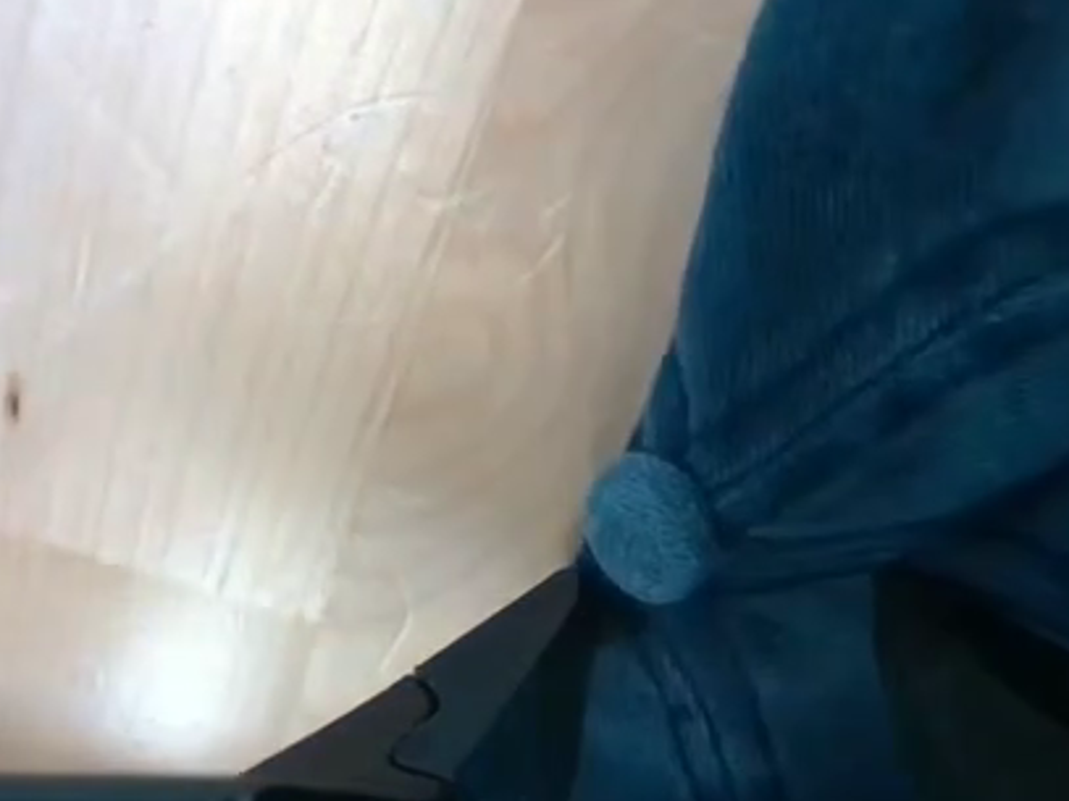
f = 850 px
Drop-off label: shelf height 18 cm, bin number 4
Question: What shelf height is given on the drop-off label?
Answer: 18 cm

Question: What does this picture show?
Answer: A close-up of a blue fabric item that looks like a cap, with black gripper fingers near its button, over a light wooden surface.

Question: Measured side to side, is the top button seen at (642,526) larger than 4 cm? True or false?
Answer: False.

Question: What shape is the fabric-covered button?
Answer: Round, slightly domed

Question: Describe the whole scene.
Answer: A dark blue fabric item that looks like a cap, with stitched seams meeting at a lighter blue round button, fills the right side of the view. Black gripper fingers are at the bottom, next to the button. Behind them is a pale, scratched wooden surface with a bright reflection at the lower left.

